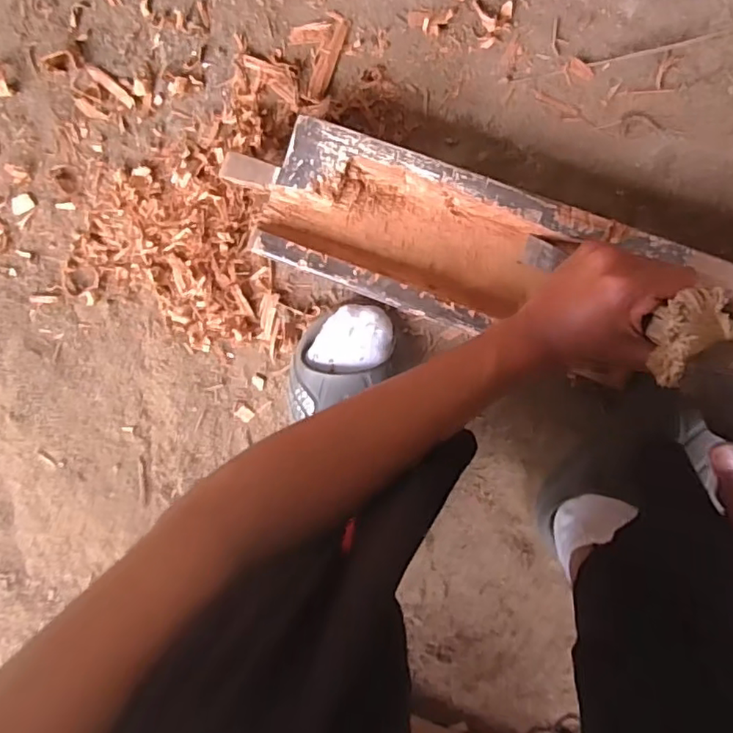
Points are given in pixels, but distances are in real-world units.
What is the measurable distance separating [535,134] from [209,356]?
1.308ft

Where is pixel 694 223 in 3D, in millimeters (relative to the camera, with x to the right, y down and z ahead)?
(308, -137, 522)

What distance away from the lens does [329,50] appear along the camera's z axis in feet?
1.665

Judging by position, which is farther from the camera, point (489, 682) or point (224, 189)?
point (489, 682)

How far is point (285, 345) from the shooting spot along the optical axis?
1.971 feet

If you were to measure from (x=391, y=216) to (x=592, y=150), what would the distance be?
0.647 feet

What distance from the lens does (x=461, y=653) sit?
0.681 m

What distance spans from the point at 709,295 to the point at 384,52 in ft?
1.163

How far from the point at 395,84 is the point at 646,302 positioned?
30.9 centimetres

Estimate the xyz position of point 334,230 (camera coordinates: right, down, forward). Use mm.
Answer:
(-30, -130, 526)

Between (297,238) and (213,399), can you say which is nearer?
(297,238)

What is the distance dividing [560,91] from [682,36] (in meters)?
0.112

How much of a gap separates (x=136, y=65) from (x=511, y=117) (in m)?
0.376

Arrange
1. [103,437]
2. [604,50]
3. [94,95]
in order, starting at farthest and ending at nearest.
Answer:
[103,437] → [94,95] → [604,50]

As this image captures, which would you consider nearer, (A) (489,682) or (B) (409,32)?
(B) (409,32)

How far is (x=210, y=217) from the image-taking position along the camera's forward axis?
1.860ft

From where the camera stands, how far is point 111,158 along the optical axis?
0.570 m

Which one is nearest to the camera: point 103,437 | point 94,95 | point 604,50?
point 604,50

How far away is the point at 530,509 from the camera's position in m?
0.626

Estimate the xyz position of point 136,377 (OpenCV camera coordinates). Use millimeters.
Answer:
(-247, 5, 641)

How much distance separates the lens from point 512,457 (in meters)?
0.615

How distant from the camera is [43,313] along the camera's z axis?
63.6 cm

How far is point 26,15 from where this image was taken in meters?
0.530
